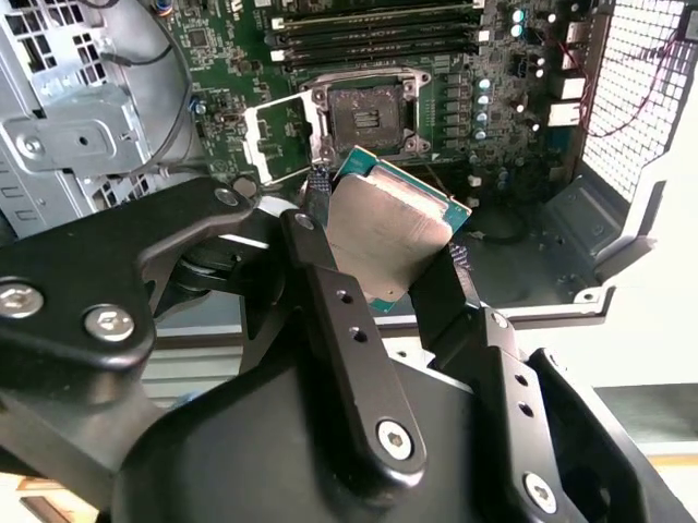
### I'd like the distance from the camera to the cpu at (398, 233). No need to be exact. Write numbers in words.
Fourteen centimetres.

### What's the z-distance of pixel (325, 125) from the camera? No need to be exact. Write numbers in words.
Thirty-five centimetres.

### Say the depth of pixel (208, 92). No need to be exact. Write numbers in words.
Thirty-four centimetres.

